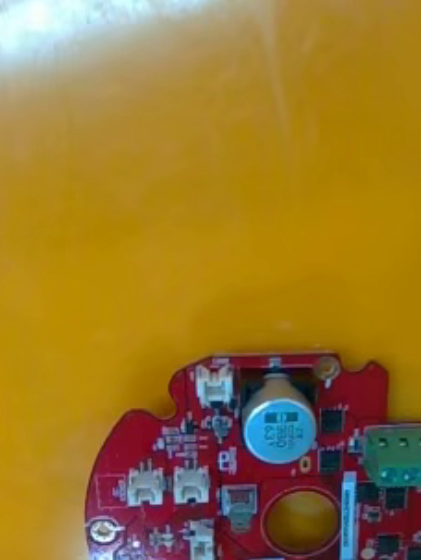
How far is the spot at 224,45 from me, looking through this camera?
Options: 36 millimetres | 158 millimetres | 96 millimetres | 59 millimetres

158 millimetres

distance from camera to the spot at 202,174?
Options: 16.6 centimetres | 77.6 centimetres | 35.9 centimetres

16.6 centimetres

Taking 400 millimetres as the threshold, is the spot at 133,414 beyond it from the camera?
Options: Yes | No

No

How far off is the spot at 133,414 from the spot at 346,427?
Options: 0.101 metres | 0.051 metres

0.051 metres

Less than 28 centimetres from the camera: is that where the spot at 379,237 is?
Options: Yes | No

Yes

